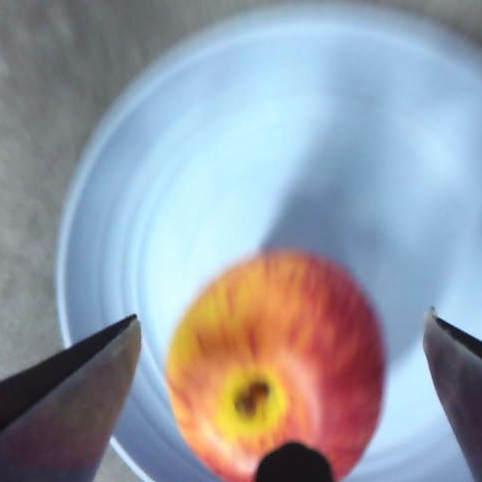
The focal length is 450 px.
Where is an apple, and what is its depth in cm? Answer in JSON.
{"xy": [279, 362], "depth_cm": 12.9}
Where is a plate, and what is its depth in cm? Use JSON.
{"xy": [359, 152], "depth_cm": 17.8}
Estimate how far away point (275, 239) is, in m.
0.190
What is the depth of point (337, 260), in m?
0.186
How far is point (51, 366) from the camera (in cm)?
9.6
